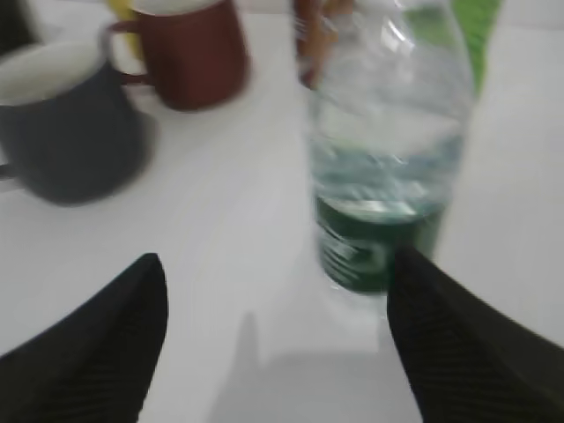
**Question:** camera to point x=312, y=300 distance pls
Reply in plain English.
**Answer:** Depth: 18.5 cm.

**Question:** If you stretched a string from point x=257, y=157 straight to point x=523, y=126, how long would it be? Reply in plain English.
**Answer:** Best guess: 14.6 cm.

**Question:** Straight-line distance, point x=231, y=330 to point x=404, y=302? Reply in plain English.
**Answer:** ~9.4 cm

